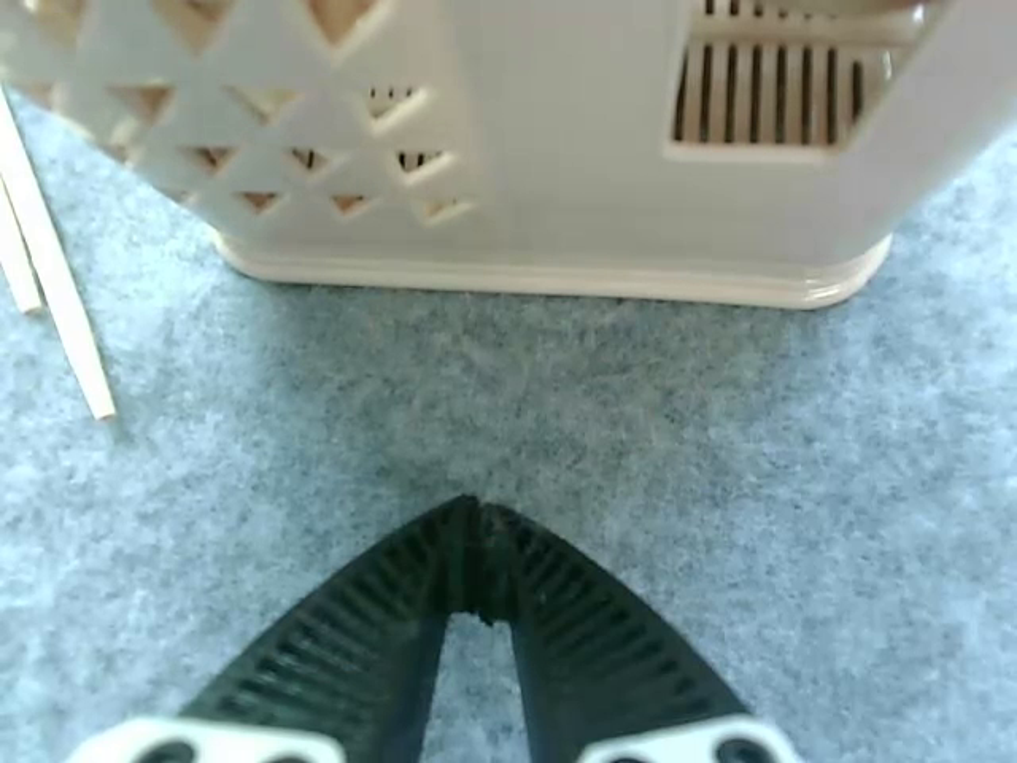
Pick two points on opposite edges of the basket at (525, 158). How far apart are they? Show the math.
Physical size ≈ 12.4 cm
Edges: (105, 154), (978, 154)
Size in the image = 978 − 105 = 873 px
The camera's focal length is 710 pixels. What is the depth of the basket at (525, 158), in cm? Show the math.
Depth = focal length × physical size ÷ size in the image = 710 × 12.4 ÷ 873 = 10.1 cm
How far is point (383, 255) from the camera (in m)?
0.144
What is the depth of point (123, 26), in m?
0.078
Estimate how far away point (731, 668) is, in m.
0.133
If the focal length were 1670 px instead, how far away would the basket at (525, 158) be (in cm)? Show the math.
Depth = focal length × physical size ÷ size in the image = 1670 × 12.4 ÷ 873 = 23.7 cm
